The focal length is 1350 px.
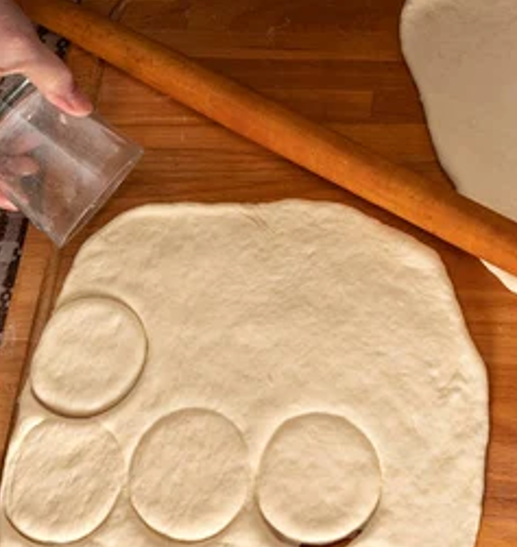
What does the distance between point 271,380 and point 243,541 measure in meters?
0.13

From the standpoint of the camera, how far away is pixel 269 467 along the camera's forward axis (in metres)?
1.08

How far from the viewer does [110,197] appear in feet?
3.95

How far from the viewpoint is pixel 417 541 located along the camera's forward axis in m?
1.03

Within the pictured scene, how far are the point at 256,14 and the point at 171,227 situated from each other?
0.23m

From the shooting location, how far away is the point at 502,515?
1.03 meters

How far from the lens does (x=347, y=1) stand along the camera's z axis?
1246mm

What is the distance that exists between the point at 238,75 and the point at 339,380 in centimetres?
32

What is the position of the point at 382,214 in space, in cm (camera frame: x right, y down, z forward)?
(11, -5, 115)

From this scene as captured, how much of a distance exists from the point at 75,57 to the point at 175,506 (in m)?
0.45

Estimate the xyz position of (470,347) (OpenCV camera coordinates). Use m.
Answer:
(0.17, 0.06, 1.08)

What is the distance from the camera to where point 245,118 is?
1.17m

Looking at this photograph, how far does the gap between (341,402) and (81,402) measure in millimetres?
216

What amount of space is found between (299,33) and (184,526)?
1.52 ft

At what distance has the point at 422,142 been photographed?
1.18 metres

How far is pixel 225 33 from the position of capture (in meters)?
1.26

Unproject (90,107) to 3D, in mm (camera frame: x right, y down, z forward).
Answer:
(-140, -139, 1129)

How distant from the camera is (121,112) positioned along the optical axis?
124 centimetres
